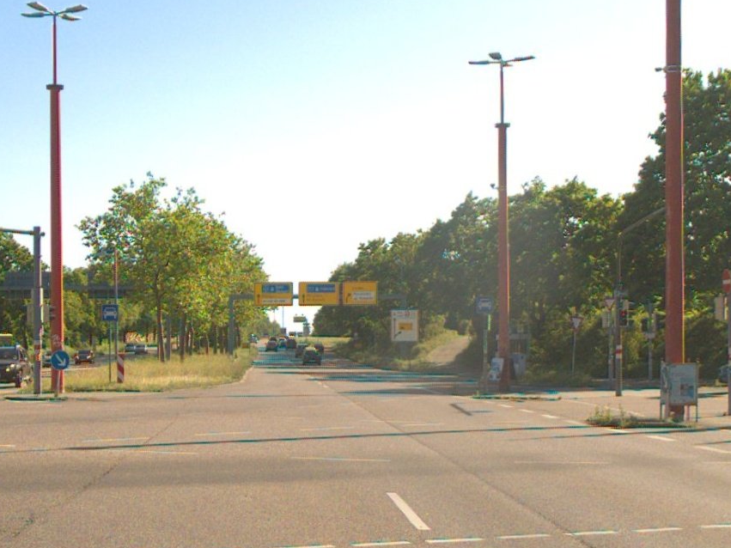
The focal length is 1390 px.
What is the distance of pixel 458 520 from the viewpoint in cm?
1299

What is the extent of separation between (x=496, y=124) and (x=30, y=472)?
4057 centimetres

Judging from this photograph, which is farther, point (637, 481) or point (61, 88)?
point (61, 88)

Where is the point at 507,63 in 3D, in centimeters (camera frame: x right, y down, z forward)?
(564, -801, 5671)

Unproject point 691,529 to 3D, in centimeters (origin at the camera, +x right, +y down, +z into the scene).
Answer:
(291, 218, 1253)

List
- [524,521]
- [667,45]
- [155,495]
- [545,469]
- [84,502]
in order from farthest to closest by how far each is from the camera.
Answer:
[667,45] → [545,469] → [155,495] → [84,502] → [524,521]

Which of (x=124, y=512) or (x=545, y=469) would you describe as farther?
(x=545, y=469)

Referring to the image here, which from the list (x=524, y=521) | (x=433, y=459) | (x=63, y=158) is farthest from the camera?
(x=63, y=158)

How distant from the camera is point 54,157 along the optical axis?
156ft

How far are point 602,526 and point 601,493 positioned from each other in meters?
2.76

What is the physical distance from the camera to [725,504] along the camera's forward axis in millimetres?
14657

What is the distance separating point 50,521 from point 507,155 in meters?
44.8

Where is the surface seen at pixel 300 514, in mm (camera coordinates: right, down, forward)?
(-628, 2200, 13258)

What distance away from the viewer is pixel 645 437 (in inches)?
989

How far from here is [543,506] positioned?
14.3 meters

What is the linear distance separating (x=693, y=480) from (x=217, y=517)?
6.81 meters

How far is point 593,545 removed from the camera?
11449 millimetres

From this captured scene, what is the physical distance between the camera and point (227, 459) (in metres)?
19.5

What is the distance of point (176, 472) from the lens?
57.0 feet

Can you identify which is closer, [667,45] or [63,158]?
[667,45]

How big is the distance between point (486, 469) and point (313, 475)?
2.67 meters

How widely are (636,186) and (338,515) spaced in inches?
2426

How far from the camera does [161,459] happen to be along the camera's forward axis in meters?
19.3
